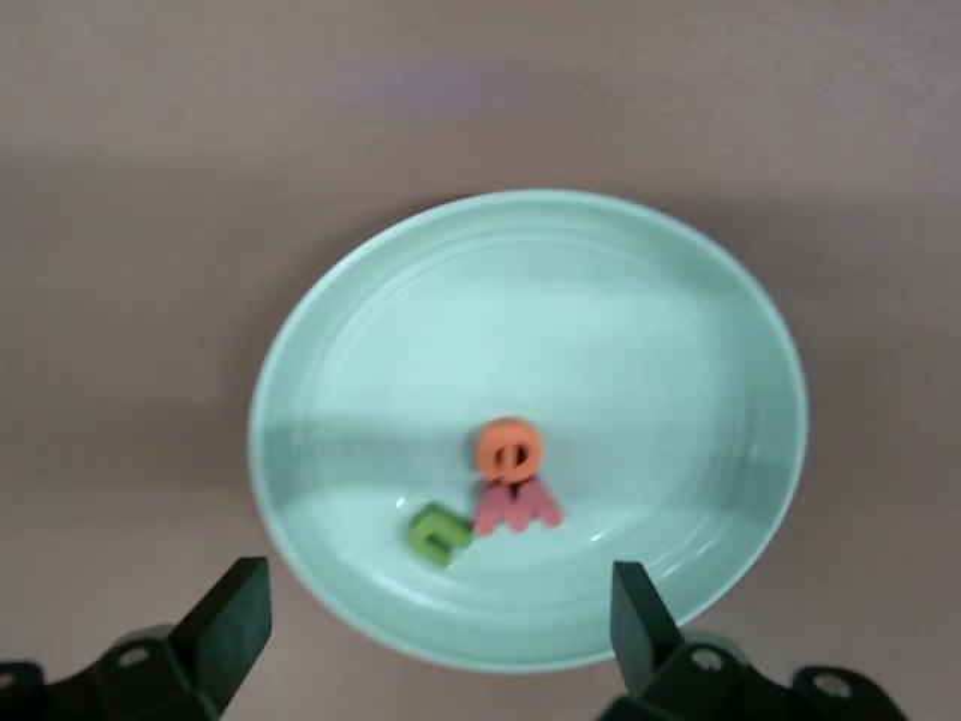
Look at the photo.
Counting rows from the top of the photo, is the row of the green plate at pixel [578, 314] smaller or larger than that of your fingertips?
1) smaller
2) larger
1
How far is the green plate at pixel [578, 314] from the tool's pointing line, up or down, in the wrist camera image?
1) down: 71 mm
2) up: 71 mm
2
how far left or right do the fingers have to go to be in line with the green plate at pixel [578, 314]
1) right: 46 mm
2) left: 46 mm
1
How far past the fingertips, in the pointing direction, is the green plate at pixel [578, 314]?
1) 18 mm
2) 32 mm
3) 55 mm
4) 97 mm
3
